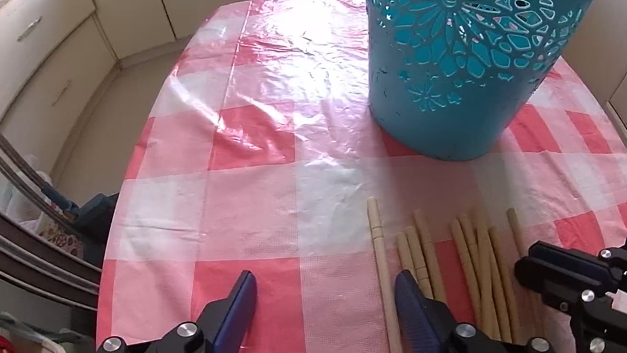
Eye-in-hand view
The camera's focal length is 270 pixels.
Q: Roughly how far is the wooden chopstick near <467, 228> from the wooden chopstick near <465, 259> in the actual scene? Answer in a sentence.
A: distance from the wooden chopstick near <467, 228> to the wooden chopstick near <465, 259> is roughly 1.9 cm
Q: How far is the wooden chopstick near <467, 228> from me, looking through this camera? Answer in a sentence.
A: The distance from the camera to the wooden chopstick near <467, 228> is 13.5 cm.
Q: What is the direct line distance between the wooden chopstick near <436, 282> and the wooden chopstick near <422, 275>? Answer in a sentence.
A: The segment joining the wooden chopstick near <436, 282> and the wooden chopstick near <422, 275> has a length of 0.8 cm.
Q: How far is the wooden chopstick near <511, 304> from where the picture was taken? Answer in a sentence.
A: In this image, the depth of the wooden chopstick near <511, 304> is roughly 11.2 cm.
